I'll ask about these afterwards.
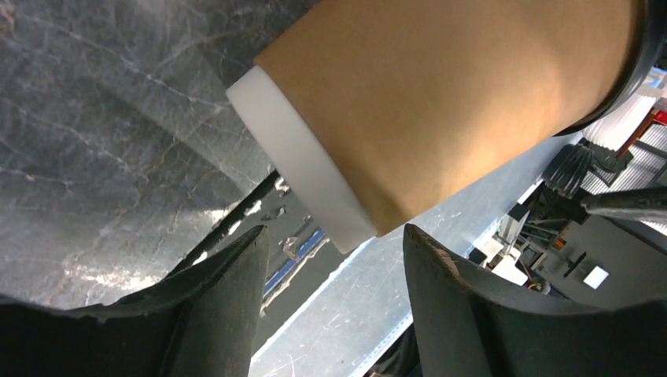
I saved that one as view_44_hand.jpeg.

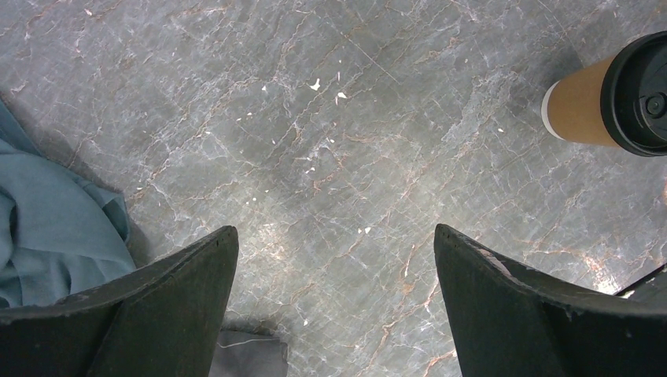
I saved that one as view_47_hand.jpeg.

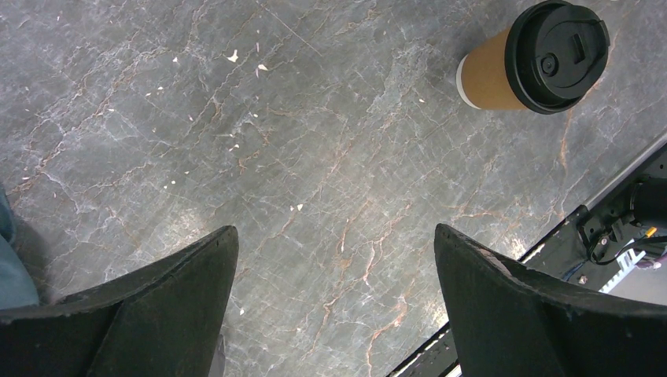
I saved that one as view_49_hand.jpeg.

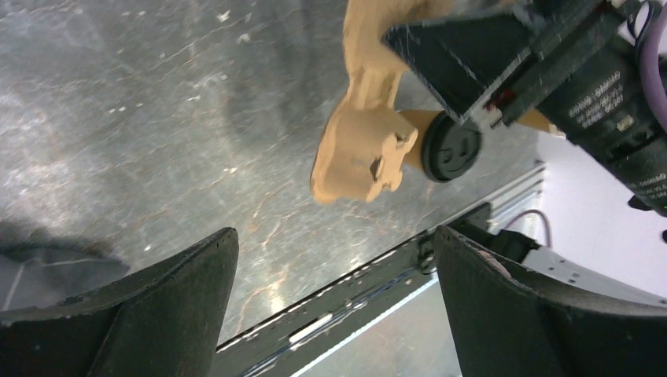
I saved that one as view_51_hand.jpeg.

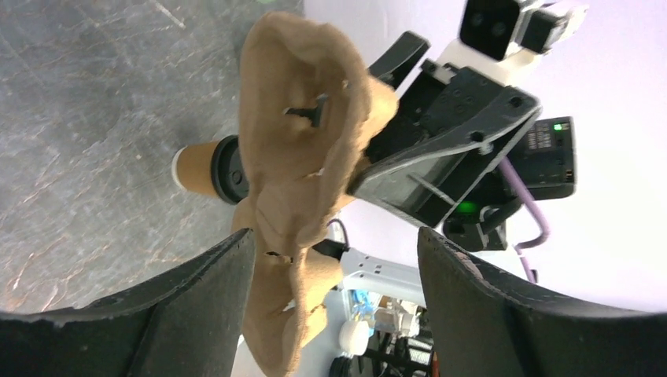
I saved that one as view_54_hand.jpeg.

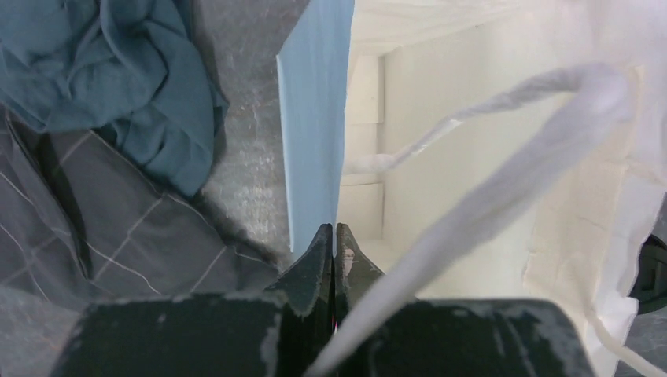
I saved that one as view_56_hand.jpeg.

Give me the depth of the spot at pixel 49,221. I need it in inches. 12.5 in.
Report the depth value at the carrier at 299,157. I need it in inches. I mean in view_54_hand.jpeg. 7.9 in.
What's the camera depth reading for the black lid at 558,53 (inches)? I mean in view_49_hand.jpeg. 10.3 in.
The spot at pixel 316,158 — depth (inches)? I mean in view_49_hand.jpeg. 12.6 in.
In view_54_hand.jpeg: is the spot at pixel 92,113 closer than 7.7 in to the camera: No.
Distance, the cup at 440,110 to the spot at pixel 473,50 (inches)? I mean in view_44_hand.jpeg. 0.6 in.
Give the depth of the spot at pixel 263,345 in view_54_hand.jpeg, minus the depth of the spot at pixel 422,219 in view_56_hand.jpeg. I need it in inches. -1.6 in.
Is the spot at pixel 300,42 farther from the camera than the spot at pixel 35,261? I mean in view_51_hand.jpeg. Yes.
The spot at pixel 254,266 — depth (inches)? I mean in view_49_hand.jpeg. 12.3 in.
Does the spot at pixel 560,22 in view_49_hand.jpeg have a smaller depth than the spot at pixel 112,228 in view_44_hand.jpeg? No.
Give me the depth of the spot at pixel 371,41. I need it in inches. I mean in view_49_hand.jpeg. 12.7 in.
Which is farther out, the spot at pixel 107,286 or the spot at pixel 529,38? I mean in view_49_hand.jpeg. The spot at pixel 529,38.
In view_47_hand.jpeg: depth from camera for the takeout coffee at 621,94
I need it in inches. 9.4 in.
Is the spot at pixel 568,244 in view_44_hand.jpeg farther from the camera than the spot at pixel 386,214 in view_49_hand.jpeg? Yes.
